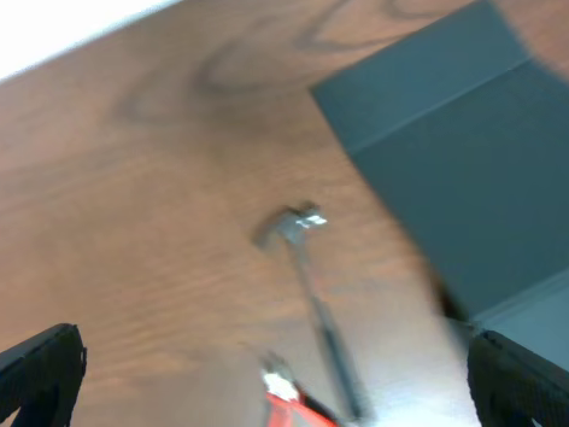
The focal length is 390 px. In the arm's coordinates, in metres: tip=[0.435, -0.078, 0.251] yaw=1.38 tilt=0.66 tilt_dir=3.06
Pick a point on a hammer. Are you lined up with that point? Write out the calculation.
Hammer: pixel (293, 221)
Going straight down, the gripper lands at: (301, 305)
Gap right in the image ≈ -0.008 m
Gap up in the image ≈ 0.076 m
Image right, in the arm's axes = (cos(yaw), sin(yaw)) = (cos(1.38), sin(1.38)) = (0.190, 0.982)
Image up, in the arm's axes = (-sin(yaw), cos(yaw)) = (-0.982, 0.190)
Move = gap right × image right + gap up × image up = -0.008 × (0.190, 0.982) + 0.076 × (-0.982, 0.190) = (-0.076, 0.007) m
New position = tip + move = (0.435, -0.078) + (-0.076, 0.007) = (0.359, -0.071) m
Length of the move = √((-0.076)² + 0.007²) = 0.076 m
Lined up (within 0.02 m)? 0.076 ≥ 0.02, so no
